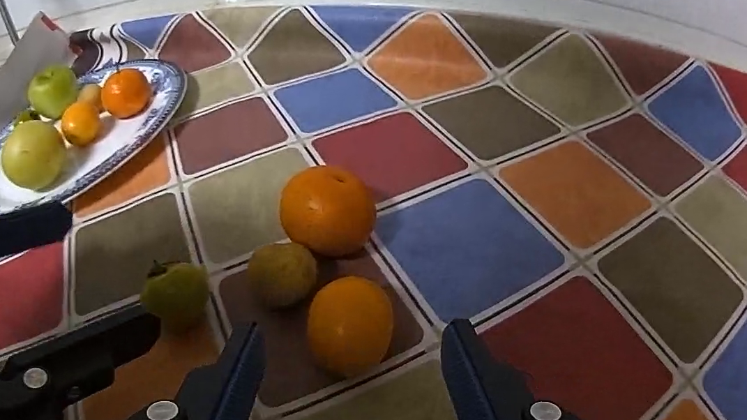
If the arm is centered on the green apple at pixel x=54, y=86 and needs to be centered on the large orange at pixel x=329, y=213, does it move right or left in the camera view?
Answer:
right
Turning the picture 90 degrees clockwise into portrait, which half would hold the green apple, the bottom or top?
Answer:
top
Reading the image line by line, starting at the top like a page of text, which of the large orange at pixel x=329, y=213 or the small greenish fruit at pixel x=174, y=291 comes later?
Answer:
the small greenish fruit
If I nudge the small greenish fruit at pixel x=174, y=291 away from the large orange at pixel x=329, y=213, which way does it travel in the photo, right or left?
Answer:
left
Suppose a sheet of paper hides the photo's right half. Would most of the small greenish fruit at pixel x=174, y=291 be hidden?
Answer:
no
